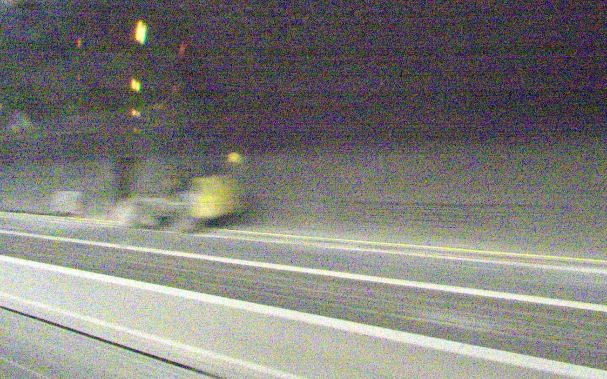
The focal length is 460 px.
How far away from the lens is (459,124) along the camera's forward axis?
968 cm

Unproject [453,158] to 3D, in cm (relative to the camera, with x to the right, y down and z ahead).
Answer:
(334, -67, 985)

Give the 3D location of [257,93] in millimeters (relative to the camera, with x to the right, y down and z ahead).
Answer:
(-1262, -2577, 12847)

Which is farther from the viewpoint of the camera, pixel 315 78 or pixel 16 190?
pixel 16 190

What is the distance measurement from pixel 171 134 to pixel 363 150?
7510 mm

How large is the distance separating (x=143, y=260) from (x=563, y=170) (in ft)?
26.6

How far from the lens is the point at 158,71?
14543 mm

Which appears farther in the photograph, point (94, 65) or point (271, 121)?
point (94, 65)

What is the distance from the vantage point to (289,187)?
12.7 metres

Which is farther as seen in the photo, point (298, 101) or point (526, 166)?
point (298, 101)

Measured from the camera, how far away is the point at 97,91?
1706 cm

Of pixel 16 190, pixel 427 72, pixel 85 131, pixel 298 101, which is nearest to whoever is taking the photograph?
pixel 427 72

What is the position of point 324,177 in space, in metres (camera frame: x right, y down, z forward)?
(0.56, -0.29, 12.04)

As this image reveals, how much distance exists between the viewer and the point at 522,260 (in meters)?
7.48

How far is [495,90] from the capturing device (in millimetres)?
9012

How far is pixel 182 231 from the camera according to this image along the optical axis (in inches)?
489

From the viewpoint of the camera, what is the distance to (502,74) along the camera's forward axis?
8.84 meters

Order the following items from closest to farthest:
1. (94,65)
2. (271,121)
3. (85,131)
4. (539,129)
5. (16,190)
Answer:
(539,129), (271,121), (94,65), (85,131), (16,190)

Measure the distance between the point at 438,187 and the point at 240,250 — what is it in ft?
14.8

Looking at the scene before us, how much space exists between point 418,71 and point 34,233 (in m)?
10.9

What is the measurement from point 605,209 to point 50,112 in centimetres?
1998

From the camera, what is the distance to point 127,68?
15257 millimetres

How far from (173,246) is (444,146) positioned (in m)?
6.34
